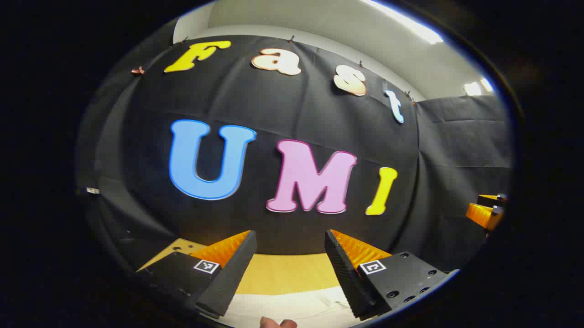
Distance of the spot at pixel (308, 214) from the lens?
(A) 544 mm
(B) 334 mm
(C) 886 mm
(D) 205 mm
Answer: A
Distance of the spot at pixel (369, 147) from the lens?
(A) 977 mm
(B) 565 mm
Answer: B
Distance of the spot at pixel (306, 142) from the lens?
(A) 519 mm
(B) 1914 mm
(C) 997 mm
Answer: A
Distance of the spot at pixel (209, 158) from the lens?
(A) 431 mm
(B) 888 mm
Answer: A
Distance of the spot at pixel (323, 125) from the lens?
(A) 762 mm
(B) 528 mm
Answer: B
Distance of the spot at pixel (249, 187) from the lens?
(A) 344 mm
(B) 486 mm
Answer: B
